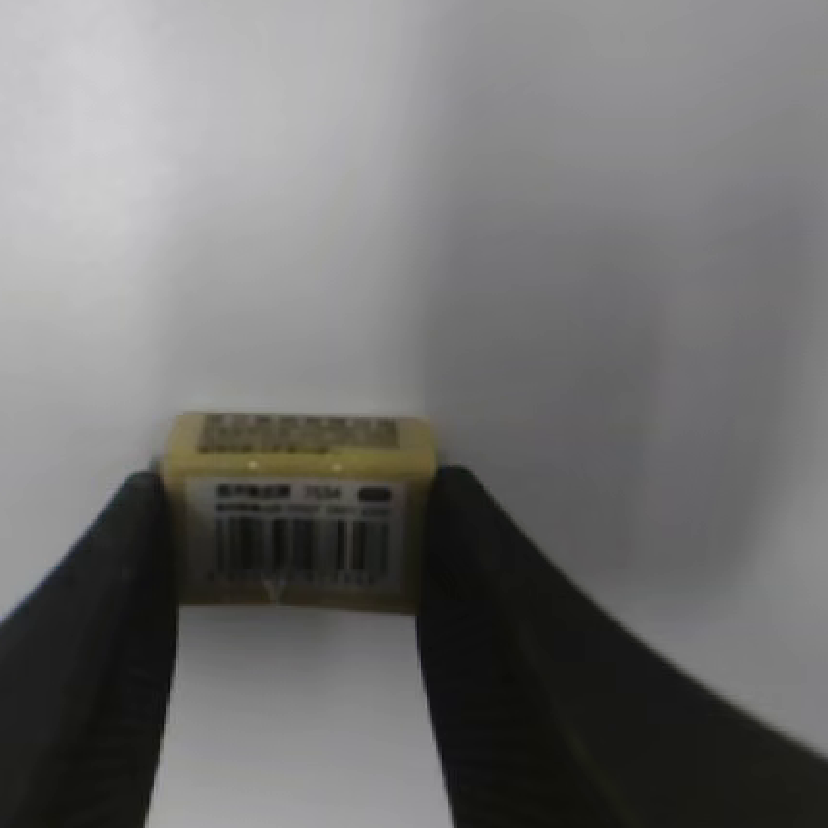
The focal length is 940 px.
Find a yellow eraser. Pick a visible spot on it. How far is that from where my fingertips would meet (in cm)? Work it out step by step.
Where the fingertips would meet: at (302, 547), depth: about 12.1 cm
Yellow eraser: at (296, 510), depth: about 10.7 cm
Forward = object depth - fingertip depth = 10.7 - 12.1 = -1.4 cm
Right of the fingertips: about -0.1 cm
Down from the fingertips: about -0.7 cm
Straight-line distance = sqrt(forward^2 + right^2 + down^2) = sqrt((-1.4)^2 + (-0.1)^2 + (-0.7)^2) = 1.6 cm
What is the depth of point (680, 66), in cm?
10.2
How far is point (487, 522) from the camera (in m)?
0.102
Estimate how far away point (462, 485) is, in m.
0.112
